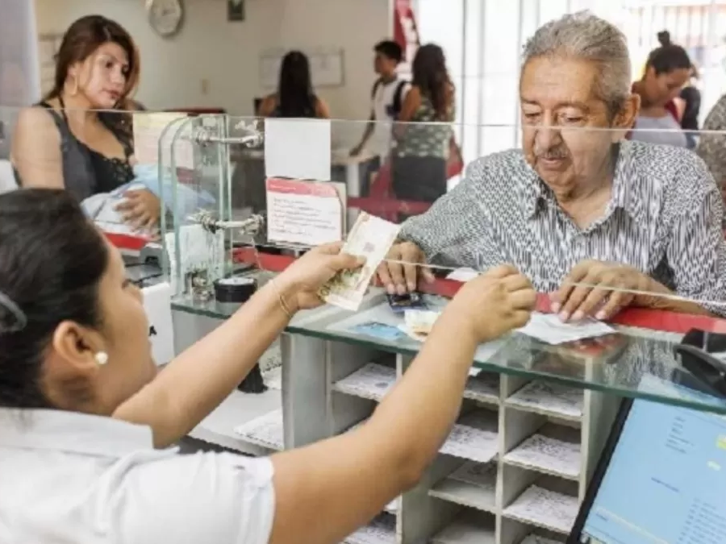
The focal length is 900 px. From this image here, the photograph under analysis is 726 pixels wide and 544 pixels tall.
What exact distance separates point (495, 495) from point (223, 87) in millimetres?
5756

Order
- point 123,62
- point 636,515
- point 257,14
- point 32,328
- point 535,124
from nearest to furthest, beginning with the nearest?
point 32,328, point 636,515, point 535,124, point 123,62, point 257,14

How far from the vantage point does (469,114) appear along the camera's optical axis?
17.0ft

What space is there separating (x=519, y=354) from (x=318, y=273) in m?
0.28

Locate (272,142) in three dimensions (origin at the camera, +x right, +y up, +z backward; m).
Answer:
(-0.13, 0.19, -1.29)

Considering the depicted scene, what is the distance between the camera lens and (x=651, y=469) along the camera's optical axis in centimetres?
111

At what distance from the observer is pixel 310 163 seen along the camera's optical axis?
4.15ft

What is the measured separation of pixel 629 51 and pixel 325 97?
4522 millimetres

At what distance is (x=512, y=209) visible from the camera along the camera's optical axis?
1.52 m

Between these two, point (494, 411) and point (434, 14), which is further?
point (434, 14)

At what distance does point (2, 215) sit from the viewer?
34.1 inches

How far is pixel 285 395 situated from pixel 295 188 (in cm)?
29

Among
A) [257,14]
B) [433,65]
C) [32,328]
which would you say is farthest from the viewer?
[257,14]

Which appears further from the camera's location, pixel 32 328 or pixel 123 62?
pixel 123 62

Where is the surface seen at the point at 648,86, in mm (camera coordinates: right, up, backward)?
(1000, 649, -3182)

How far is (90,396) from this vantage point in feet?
3.01

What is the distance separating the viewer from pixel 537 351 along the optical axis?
1.07 m

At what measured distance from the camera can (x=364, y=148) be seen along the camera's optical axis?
4.37 ft

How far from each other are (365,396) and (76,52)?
1.43 metres

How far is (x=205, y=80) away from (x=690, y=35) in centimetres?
365

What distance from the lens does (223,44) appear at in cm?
650

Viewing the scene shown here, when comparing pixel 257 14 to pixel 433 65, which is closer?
pixel 433 65

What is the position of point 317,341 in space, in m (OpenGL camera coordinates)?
(-0.06, -0.10, -1.25)
